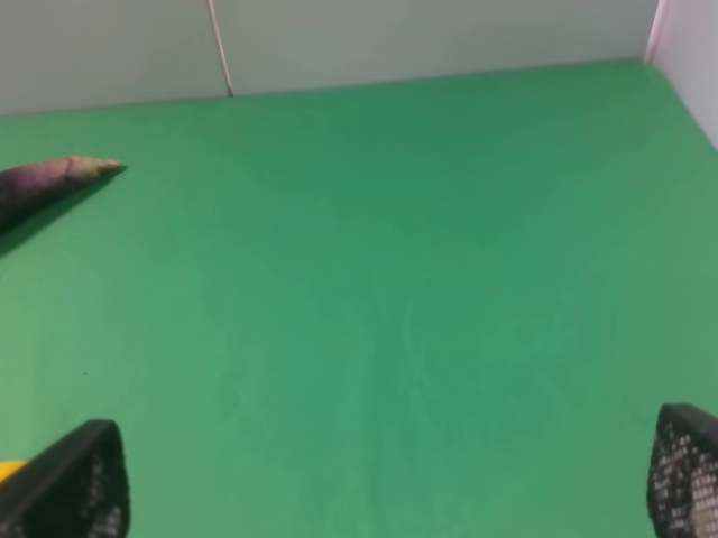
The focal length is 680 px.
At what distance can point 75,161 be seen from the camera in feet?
1.852

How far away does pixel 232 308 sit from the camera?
18.70 inches

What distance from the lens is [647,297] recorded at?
0.462 metres

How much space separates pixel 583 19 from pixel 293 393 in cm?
45.0

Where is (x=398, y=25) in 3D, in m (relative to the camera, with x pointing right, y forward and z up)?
(0.034, 0.626, 0.223)

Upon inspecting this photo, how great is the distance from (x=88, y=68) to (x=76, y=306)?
26.0 centimetres

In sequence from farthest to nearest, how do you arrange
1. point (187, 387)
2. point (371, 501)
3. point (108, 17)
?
point (108, 17) > point (187, 387) > point (371, 501)

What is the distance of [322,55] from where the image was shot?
2.100 ft

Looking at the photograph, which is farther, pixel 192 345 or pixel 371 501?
pixel 192 345

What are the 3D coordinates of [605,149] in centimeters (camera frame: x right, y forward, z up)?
(20.5, 57.9, 10.2)

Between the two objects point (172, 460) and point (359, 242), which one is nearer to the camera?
point (172, 460)

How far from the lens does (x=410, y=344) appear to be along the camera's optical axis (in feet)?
1.458

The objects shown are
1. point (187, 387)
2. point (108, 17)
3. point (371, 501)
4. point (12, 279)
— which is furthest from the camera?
point (108, 17)

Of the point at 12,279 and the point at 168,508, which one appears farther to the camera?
the point at 12,279

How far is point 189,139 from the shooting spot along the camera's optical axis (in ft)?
2.025

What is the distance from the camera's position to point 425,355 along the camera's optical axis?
1.435ft

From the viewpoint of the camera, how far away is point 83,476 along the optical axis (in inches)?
3.84

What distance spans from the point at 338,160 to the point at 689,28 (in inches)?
12.87

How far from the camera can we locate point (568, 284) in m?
0.474

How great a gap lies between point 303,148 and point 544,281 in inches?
9.66

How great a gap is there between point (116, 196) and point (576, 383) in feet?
1.269

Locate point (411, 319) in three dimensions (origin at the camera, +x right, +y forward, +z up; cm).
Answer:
(3.4, 45.9, -3.3)

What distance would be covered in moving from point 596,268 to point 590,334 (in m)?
0.061
